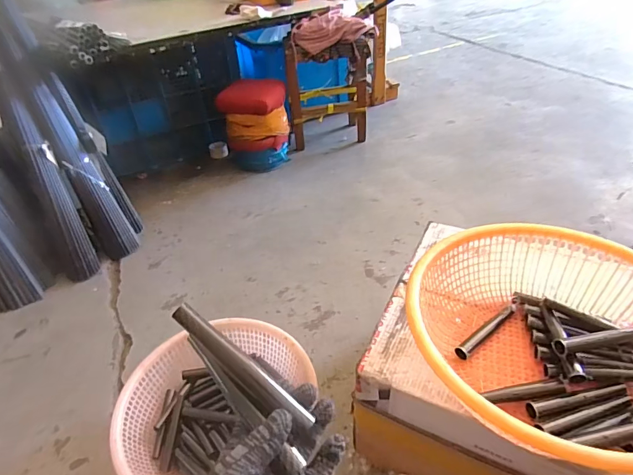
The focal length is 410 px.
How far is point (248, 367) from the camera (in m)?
0.34
